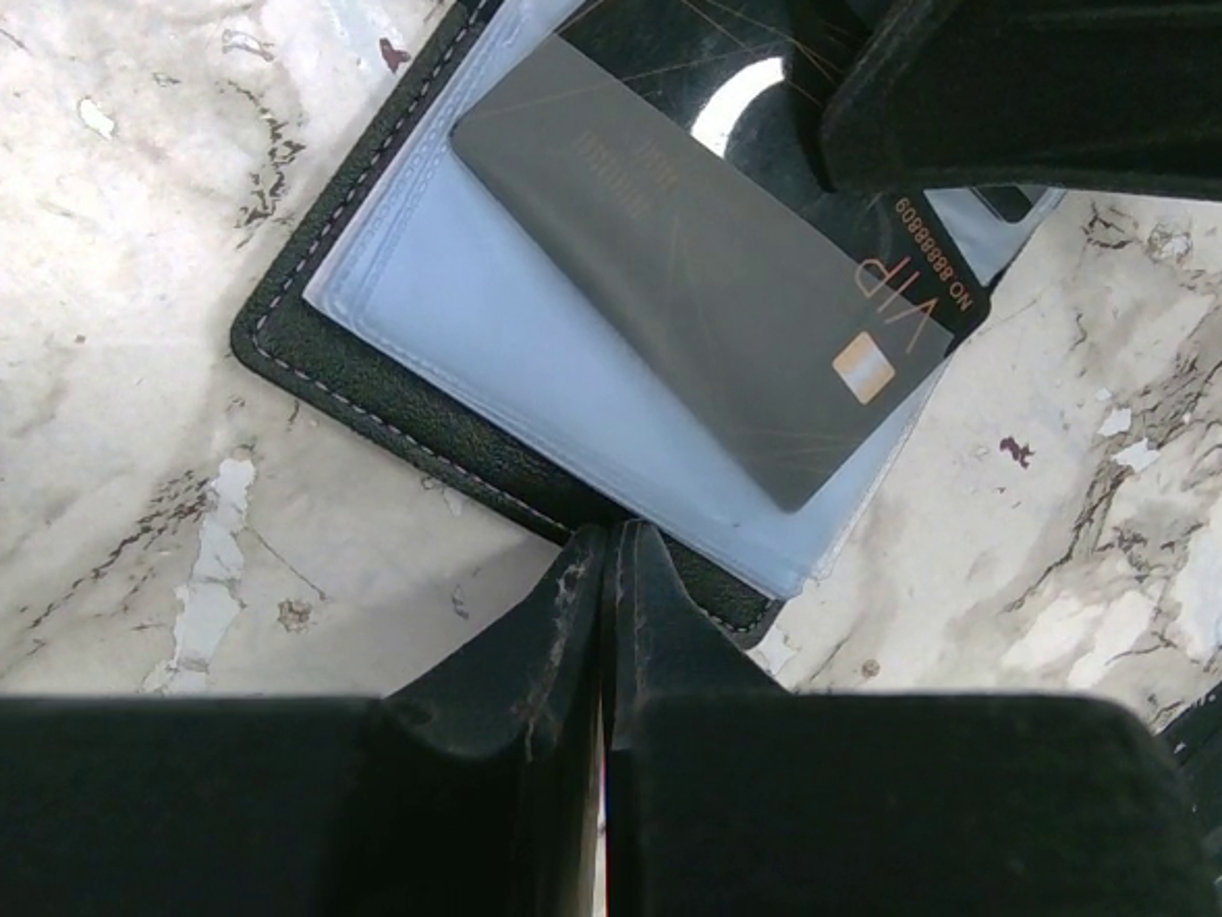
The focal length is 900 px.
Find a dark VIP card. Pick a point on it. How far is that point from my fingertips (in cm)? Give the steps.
Where the fingertips would meet: at (615, 544), depth ≈ 14.9 cm
Dark VIP card: at (789, 293), depth ≈ 14.3 cm
Ahead = object depth - fingertip depth = 14.3 - 14.9 = -0.6 cm
Right of the fingertips ≈ 2.8 cm
Down from the fingertips ≈ -4.0 cm
Total distance = √(ahead² + right² + down²) = √((-0.6)² + 2.8² + (-4.0)²) = 4.9 cm
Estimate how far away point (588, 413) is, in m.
0.141
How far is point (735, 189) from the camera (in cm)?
13.7
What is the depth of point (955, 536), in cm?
18.2
